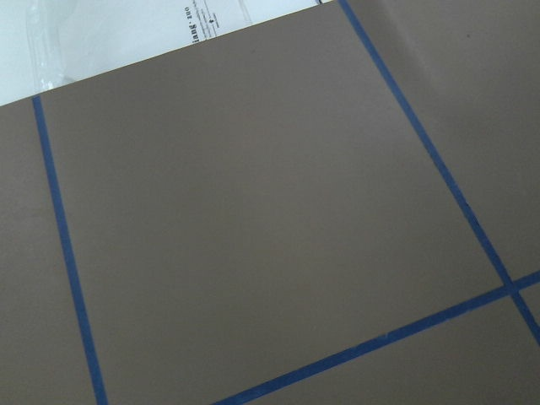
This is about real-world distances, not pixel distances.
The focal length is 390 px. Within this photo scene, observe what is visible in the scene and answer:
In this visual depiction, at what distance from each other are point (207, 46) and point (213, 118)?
0.103 meters

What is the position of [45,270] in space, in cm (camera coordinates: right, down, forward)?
(-22.8, 6.7, 39.8)

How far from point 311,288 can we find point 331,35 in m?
0.313

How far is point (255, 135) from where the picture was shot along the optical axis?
442mm

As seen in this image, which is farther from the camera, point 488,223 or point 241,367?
point 488,223

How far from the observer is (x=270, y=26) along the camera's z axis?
494mm

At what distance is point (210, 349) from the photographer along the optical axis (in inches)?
14.51

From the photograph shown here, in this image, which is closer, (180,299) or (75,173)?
(180,299)

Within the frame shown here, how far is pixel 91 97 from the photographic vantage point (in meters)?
0.466

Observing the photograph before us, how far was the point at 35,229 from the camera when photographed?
0.413 m

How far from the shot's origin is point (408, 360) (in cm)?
35.9

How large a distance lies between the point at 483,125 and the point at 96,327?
460 mm

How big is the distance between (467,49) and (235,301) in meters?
0.403

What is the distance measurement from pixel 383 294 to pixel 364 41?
305mm

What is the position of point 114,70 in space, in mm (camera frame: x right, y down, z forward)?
(-190, -164, 477)

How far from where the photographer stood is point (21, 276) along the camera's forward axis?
15.61 inches

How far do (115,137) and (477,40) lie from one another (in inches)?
17.64

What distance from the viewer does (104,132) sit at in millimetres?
449

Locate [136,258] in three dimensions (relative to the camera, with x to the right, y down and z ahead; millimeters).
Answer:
(-136, 55, 399)

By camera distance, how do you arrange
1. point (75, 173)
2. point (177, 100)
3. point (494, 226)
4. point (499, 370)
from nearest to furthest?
point (499, 370), point (494, 226), point (75, 173), point (177, 100)

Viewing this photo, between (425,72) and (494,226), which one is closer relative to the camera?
(494,226)

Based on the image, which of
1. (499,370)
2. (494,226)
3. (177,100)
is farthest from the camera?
(177,100)

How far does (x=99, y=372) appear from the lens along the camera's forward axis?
36.5 centimetres
